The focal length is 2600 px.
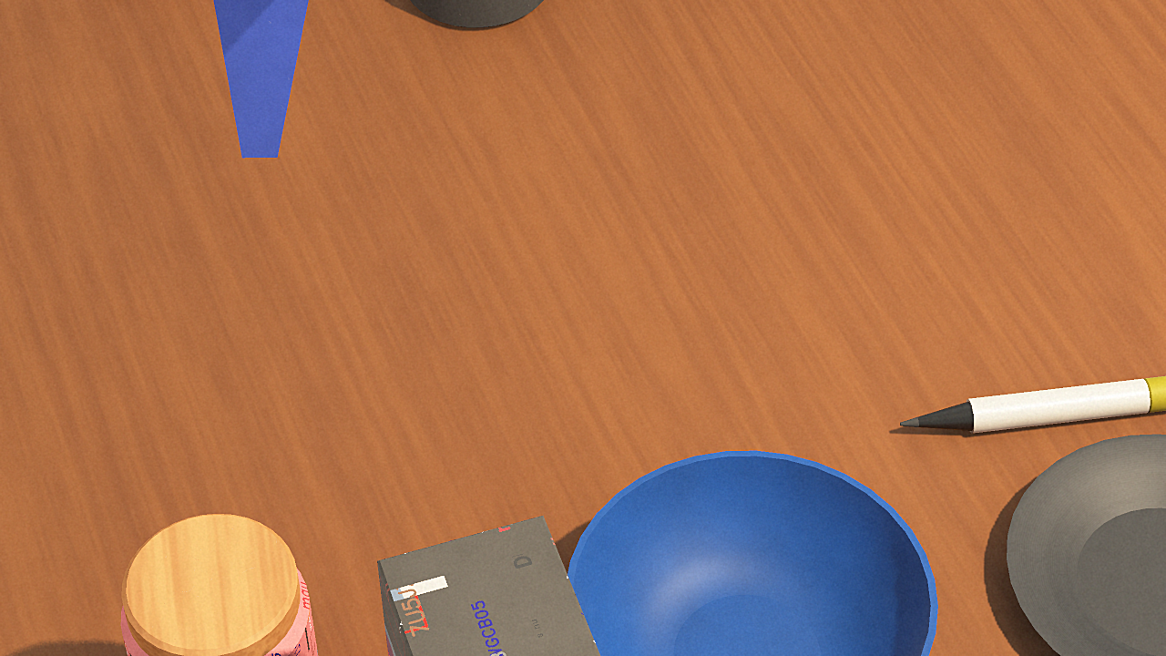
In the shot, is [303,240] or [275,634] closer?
[275,634]

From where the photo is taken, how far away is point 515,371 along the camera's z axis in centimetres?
120.3

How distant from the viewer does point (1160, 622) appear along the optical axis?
3.613 ft

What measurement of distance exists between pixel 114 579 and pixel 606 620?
21.7 centimetres

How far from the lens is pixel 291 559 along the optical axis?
993mm

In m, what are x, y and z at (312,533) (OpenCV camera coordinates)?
(-0.119, 0.090, 1.142)

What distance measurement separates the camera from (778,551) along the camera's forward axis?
1.12 m

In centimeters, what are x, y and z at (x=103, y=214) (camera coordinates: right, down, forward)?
(-23.4, -5.5, 127.2)

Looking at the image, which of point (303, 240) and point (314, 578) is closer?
point (314, 578)

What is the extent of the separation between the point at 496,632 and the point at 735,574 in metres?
0.24

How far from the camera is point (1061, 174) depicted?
1283 mm

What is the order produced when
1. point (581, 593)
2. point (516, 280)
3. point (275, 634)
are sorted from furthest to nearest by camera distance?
point (516, 280) → point (581, 593) → point (275, 634)

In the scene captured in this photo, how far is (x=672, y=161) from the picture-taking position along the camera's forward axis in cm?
129.1

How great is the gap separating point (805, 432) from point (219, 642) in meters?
0.32

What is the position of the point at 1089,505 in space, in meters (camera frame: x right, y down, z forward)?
(0.222, 0.077, 1.137)

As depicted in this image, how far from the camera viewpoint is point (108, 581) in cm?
112.6

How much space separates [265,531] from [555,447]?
0.20 metres

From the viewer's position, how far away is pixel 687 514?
3.659 ft

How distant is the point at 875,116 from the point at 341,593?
38.5 cm

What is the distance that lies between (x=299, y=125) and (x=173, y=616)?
396 mm

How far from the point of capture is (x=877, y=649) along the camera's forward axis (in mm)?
1081

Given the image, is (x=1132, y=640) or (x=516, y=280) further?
(x=516, y=280)

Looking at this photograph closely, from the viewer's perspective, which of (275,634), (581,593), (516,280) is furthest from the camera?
(516,280)
